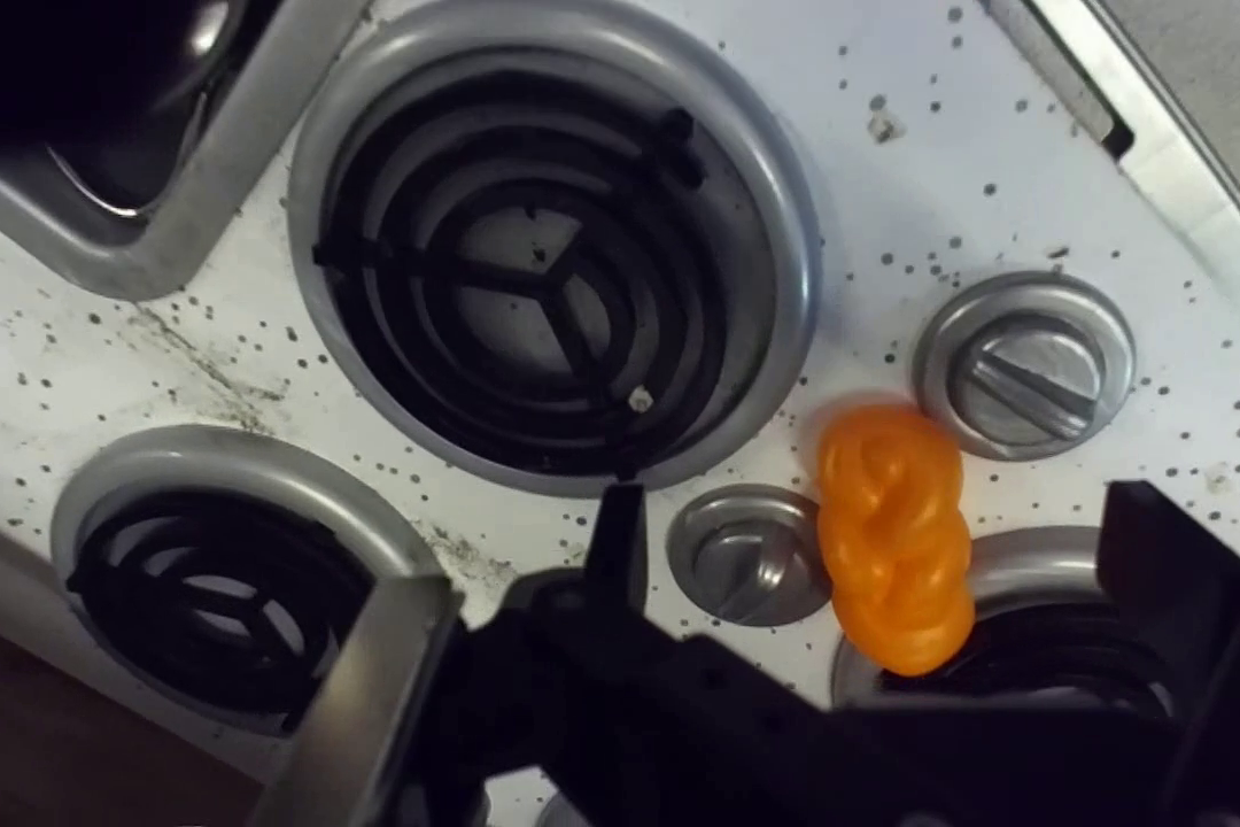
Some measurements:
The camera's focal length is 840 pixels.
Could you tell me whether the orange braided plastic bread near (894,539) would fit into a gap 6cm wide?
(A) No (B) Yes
B

